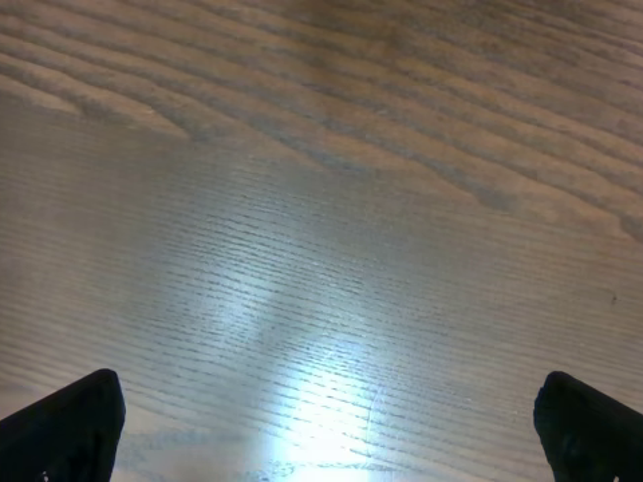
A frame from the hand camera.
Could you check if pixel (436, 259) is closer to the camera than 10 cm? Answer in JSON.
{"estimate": false}
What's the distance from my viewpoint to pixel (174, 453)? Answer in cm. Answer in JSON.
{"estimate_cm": 28.9}
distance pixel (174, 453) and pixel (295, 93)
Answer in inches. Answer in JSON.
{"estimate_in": 9.6}
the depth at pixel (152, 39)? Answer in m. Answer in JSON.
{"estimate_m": 0.223}
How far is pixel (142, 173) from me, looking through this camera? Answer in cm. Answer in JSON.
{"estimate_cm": 24.2}
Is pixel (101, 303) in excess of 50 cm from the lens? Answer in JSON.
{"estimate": false}
